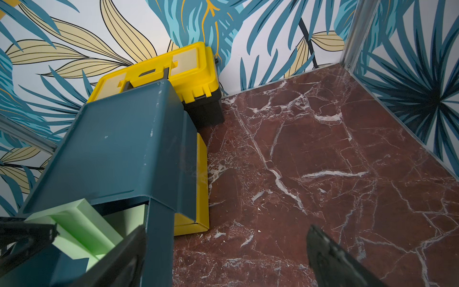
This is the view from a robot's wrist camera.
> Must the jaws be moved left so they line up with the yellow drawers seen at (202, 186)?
yes
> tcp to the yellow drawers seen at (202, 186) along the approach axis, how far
Looks like 0.212 meters.
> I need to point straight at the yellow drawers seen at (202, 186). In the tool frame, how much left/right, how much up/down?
It's 0.053 meters to the left and 0.151 meters down in the gripper's frame.
